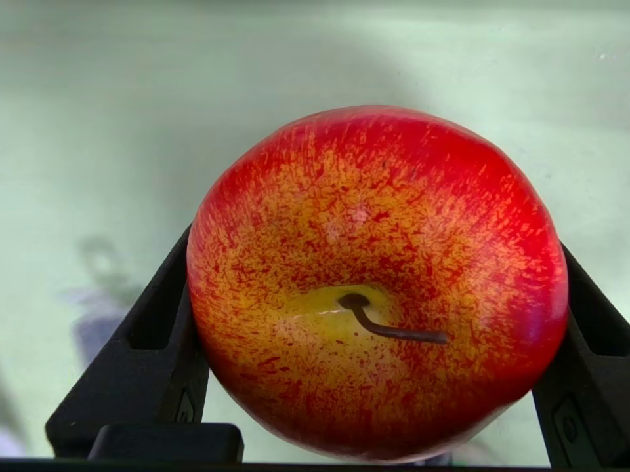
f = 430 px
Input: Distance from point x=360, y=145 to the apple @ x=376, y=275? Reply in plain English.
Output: In the real scene, the apple @ x=376, y=275 and point x=360, y=145 are separated by 2.2 centimeters, point to point.
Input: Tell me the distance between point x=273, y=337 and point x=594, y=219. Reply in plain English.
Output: The distance from point x=273, y=337 to point x=594, y=219 is 13.3 centimeters.
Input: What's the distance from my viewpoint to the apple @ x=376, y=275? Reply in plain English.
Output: The distance between the camera and the apple @ x=376, y=275 comes out to 7.1 centimeters.
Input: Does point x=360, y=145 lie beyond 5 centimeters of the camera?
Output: yes
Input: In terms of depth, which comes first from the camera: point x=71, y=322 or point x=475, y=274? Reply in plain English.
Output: The nearer to the camera, of point x=71, y=322 and point x=475, y=274, is point x=475, y=274.
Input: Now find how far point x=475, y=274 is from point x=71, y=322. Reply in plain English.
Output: The direct distance between point x=71, y=322 and point x=475, y=274 works out to 18.7 centimeters.
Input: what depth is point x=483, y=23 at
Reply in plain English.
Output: From the lens, point x=483, y=23 is about 14.3 centimeters away.
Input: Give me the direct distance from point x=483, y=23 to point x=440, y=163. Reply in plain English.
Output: The actual distance between point x=483, y=23 and point x=440, y=163 is close to 10.2 centimeters.
